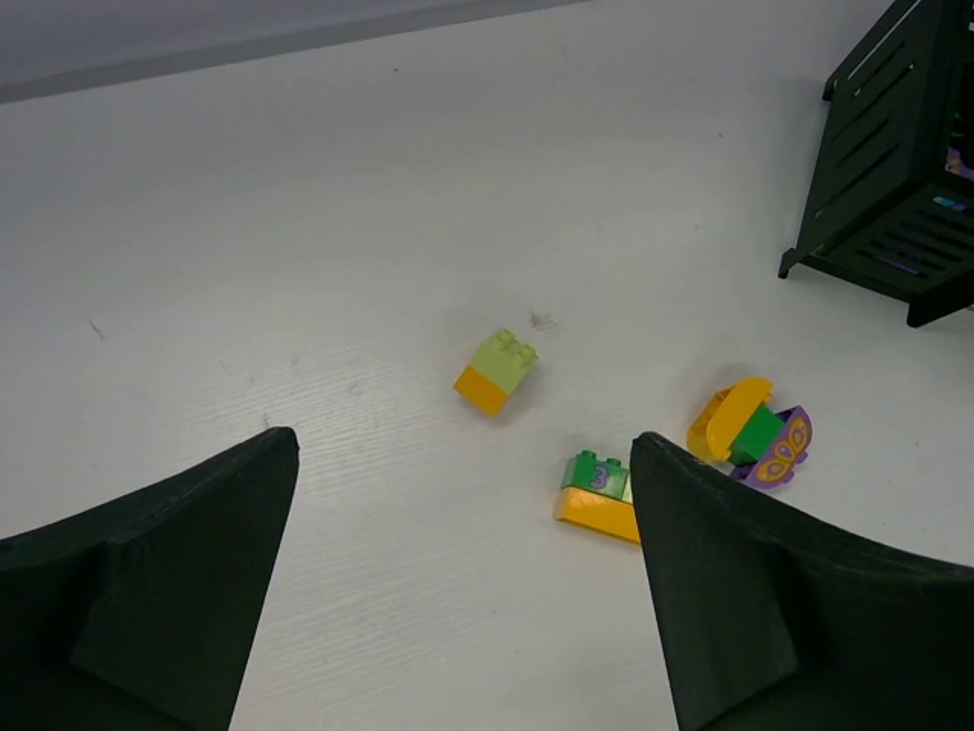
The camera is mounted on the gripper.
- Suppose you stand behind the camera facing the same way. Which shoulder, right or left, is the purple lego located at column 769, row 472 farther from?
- Left.
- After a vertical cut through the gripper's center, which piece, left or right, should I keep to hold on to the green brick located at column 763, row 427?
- Right.
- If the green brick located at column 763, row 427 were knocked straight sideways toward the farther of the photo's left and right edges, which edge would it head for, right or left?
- Left.
